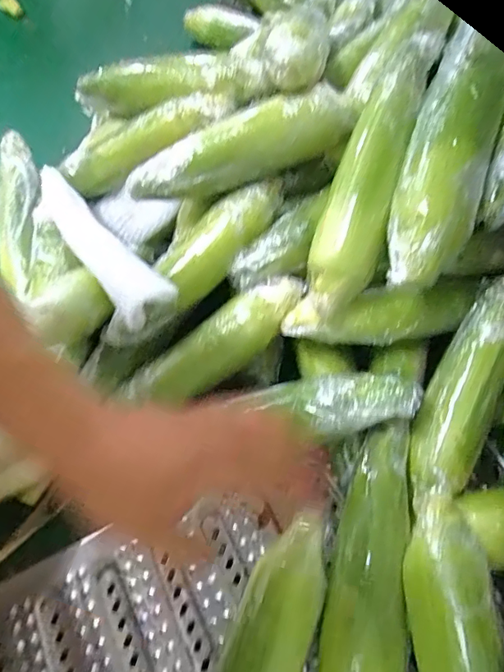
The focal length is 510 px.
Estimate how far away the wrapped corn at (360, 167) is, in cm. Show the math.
Edges: (419, 32), (322, 320)
Real span ≈ 24.3 cm
Span in the image = √((419 - 322)² + (320 - 32)²) = 304 px
Depth = focal length · real span / span in the image = 510 · 24.3 / 304 = 40.8 cm
